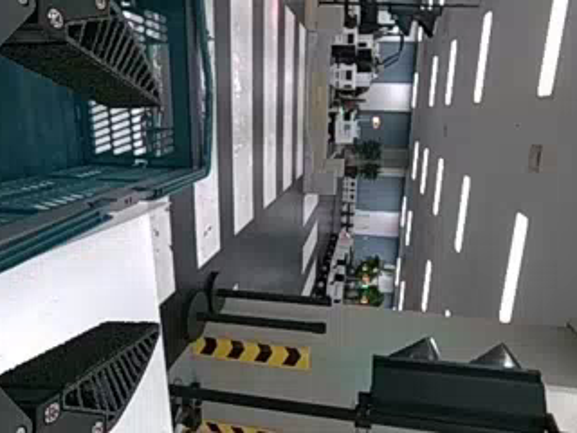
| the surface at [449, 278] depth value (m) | 6.7 |
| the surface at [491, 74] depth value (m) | 5.2 |
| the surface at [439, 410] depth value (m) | 1.6 |
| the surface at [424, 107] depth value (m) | 9.6 |
